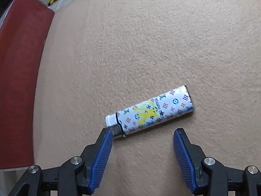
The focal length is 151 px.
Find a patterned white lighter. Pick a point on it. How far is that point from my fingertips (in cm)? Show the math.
Where the fingertips would meet: pixel (143, 134), depth ~ 12.9 cm
Patterned white lighter: pixel (151, 109), depth ~ 12.5 cm
Ahead = object depth - fingertip depth = 12.5 - 12.9 = -0.4 cm
Right of the fingertips ~ 0.6 cm
Down from the fingertips ~ -2.2 cm
Straight-line distance = sqrt(ahead**2 + right**2 + down**2) = sqrt((-0.4)**2 + 0.6**2 + (-2.2)**2) = 2.3 cm
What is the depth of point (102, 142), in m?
0.096
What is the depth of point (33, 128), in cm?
20.6
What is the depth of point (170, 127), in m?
0.127
